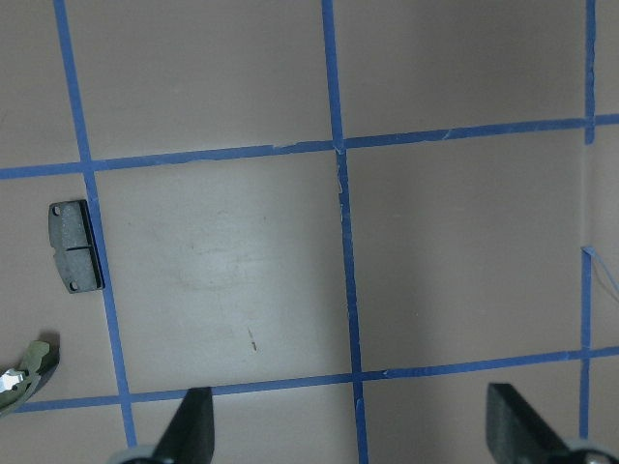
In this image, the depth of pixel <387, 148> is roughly 43 centimetres.
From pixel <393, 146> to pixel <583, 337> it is 28 centimetres.
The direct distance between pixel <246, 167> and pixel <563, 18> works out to 33 centimetres.
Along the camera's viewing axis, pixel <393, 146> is 43 centimetres out.
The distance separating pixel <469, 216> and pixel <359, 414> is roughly 24 centimetres.
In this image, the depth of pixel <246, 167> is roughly 43 centimetres.
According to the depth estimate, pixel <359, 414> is 47 centimetres from the camera.
